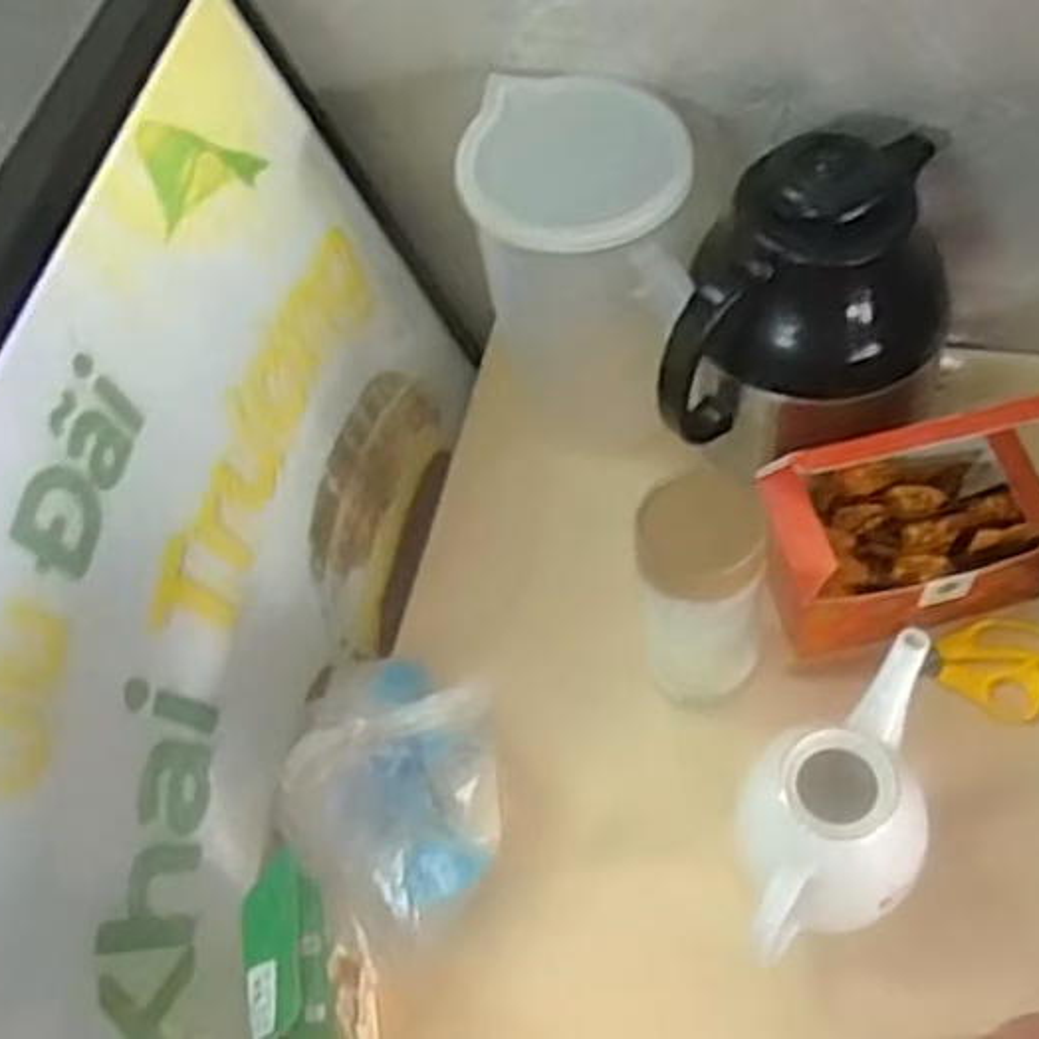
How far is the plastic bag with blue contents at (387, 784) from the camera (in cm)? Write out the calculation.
Edges: (385, 659), (383, 944)
Actual size ~ 14.9 cm
Apparent size = sqrt((385 - 383)**2 + (944 - 659)**2) = 285 px
Focal length ~ 1240 px
Depth = focal length * actual size / apparent size = 1240 * 14.9 / 285 = 64.8 cm
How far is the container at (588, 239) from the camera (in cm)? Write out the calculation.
Edges: (581, 74), (573, 437)
Actual size ~ 22.6 cm
Apparent size = sqrt((581 - 573)**2 + (437 - 74)**2) = 363 px
Depth = focal length * actual size / apparent size = 1240 * 22.6 / 363 = 77.2 cm
